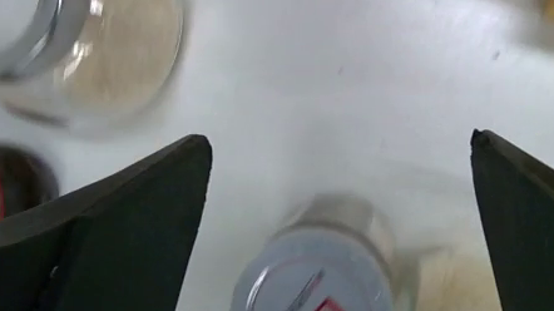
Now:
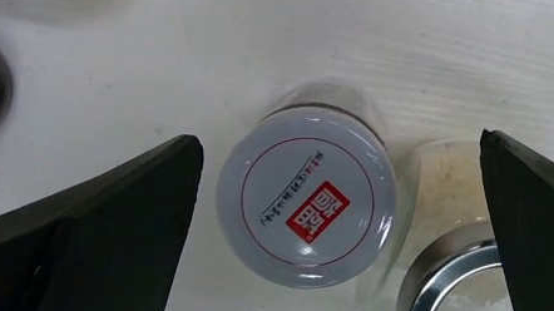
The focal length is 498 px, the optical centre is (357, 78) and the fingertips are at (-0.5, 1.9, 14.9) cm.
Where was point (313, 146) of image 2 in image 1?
[317, 264]
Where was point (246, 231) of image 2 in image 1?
out of view
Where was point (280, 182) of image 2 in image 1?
[286, 298]
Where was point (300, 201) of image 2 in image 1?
out of view
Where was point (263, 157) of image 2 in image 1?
[272, 274]
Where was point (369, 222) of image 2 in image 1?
out of view
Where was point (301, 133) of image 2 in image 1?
[306, 252]
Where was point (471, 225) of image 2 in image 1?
out of view
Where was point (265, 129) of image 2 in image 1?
[274, 248]
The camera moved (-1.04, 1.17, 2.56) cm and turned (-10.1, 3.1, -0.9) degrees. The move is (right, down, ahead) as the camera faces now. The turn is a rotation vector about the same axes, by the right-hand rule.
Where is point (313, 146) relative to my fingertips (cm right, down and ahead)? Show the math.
Match in image 1: (317, 264)
Lens distortion: small
Without the rotation = (317, 264) rotated by (10.1, -3.1, 0.9) degrees = (290, 169)
Parallax in x = 290 - 313 = -23 px
Pixels from centre = 290 - 357 = -67 px
Depth = (focal length × move right - pixels from centre × move ahead) / parallax = (498 × (-1.04) - (-67) × 2.56) / (-23) = (-517.92 - (-171.52)) / (-23) = -346.4 / (-23) = 15.1 cm
Right of the camera = (x - centre x) × depth / focal length = (313 - 357) × 15.1 / 498 = -1.3 cm
Down from the camera = (y - centre y) × depth / focal length = (146 - 78) × 15.1 / 498 = 2.1 cm
Offset = (right, down, depth) - fingertips = (-1.3, 2.1, 15.1) - (-0.5, 1.9, 14.9) = (-0.8, 0.2, 0.2) cm
Between the fingers? yes
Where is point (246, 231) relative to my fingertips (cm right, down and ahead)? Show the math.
Match in image 1: out of view, so can't triangulate
Estimated depth ≈ 15.4 cm
Right of the camera = (x - centre x) × depth / focal length = (246 - 357) × 15.4 / 498 = -3.4 cm
Down from the camera = (y - centre y) × depth / focal length = (231 - 78) × 15.4 / 498 = 4.7 cm
Offset = (right, down, depth) - fingertips = (-3.4, 4.7, 15.4) - (-0.5, 1.9, 14.9) = (-2.9, 2.8, 0.5) cm
Between the fingers? no
